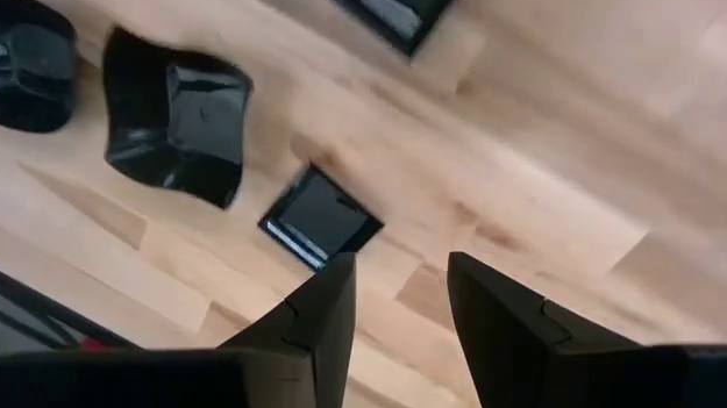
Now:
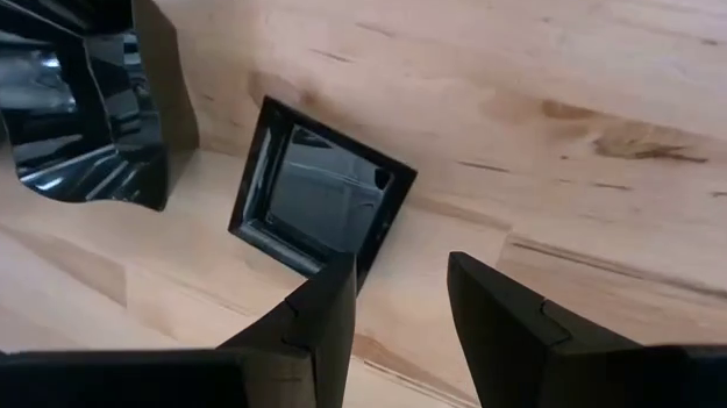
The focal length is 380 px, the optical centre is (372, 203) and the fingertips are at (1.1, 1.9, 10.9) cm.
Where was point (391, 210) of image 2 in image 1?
[364, 238]
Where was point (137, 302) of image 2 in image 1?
[150, 248]
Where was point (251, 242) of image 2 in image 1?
[274, 237]
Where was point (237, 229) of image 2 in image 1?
[265, 226]
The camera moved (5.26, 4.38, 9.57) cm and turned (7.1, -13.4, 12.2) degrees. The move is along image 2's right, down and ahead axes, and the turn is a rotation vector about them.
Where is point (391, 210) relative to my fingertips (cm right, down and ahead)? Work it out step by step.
Match in image 1: (364, 238)
Lens distortion: small
Corrected for the turn = (364, 238) rotated by (-7.1, 13.4, -12.2) degrees = (468, 279)
Shift in x = 468 - 391 = 77 px
Pixels from centre = 468 - 372 = 96 px
Depth = (focal length * move right - pixels from centre * move ahead) / shift = (380 * 5.26 - 96 * 9.57) / 77 = (1998.8 - 918.72) / 77 = 1080.08 / 77 = 14.0 cm
Right of the camera = (x - centre x) * depth / focal length = (391 - 372) * 14.0 / 380 = 0.7 cm
Down from the camera = (y - centre y) * depth / focal length = (210 - 203) * 14.0 / 380 = 0.3 cm
Offset = (right, down, depth) - fingertips = (0.7, 0.3, 14.0) - (1.1, 1.9, 10.9) = (-0.4, -1.6, 3.1) cm
Between the fingers? no
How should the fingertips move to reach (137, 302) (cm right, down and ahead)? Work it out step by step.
Match in image 1: (150, 248)
Lens distortion: small
Corrected for the turn = (150, 248) rotated by (-7.1, 13.4, -12.2) degrees = (270, 324)
Shift in x = 270 - 137 = 133 px
Pixels from centre = 270 - 372 = -102 px
Depth = (focal length * move right - pixels from centre * move ahead) / shift = (380 * 5.26 - (-102) * 9.57) / 133 = (1998.8 - (-976.14)) / 133 = 2974.94 / 133 = 22.4 cm
Right of the camera: about -14.0 cm
Down from the camera: about 6.0 cm
Offset = (right, down, depth) - fingertips = (-14.0, 6.0, 22.4) - (1.1, 1.9, 10.9) = (-15.1, 4.1, 11.5) cm
Between the fingers? no
